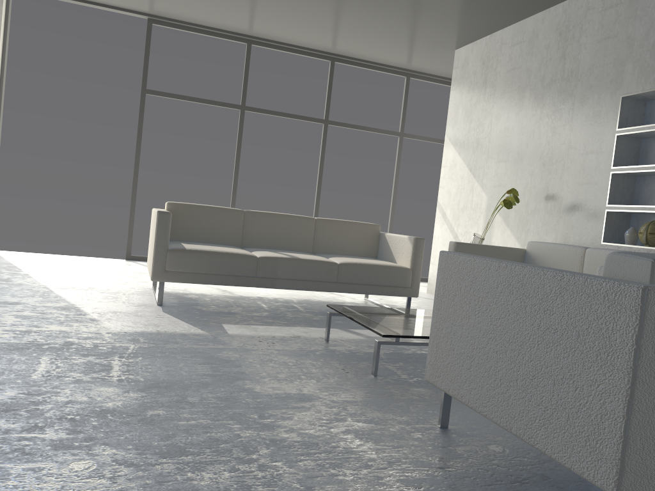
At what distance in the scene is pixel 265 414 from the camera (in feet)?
6.07

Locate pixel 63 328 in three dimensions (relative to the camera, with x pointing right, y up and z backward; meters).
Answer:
(-1.26, -0.40, -2.69)

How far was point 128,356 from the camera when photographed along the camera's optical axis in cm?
235

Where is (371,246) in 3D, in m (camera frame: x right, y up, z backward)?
(0.36, -0.01, -4.63)

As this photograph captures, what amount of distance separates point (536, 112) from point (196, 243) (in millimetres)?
2844

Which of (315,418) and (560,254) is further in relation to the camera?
(560,254)

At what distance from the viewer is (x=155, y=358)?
7.73 feet

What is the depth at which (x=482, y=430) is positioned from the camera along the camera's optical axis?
1.92m

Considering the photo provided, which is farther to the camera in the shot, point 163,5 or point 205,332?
point 163,5

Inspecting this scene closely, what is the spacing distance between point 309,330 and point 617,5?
3.01 m

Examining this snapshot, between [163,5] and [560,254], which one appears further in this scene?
[163,5]

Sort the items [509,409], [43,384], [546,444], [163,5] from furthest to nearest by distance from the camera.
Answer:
[163,5], [43,384], [509,409], [546,444]

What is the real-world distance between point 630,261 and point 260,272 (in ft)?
8.87

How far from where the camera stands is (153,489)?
1297mm

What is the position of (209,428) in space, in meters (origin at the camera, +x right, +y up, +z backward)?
(-0.35, -0.54, -1.69)

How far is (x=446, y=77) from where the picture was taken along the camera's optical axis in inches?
269

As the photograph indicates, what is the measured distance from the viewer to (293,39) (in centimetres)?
600

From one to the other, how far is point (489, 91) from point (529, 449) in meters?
4.01

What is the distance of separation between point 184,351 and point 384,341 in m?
0.89

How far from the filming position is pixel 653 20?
3.56 metres

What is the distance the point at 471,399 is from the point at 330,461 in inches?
17.3

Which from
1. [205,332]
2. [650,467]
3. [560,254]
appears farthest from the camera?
[560,254]

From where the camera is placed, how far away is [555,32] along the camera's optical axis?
440 cm
